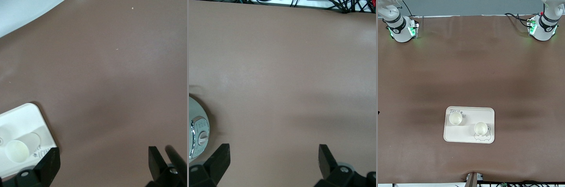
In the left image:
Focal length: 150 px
**Question:** Any idea how wide the cup seen at column 16, row 151 is?
a) 500 mm b) 130 mm c) 255 mm d) 66 mm
**Answer:** d)

**Question:** Please give distance of the cup seen at column 16, row 151 from the tray seen at column 27, row 117.
a) 52 mm b) 112 mm
**Answer:** b)

**Question:** What depth does the camera see the tray seen at column 27, row 117 at?
a) 55 mm b) 248 mm c) 524 mm d) 117 mm
**Answer:** c)

**Question:** Find the depth of the cup seen at column 16, row 151.
a) 1016 mm b) 2133 mm c) 231 mm d) 484 mm
**Answer:** d)

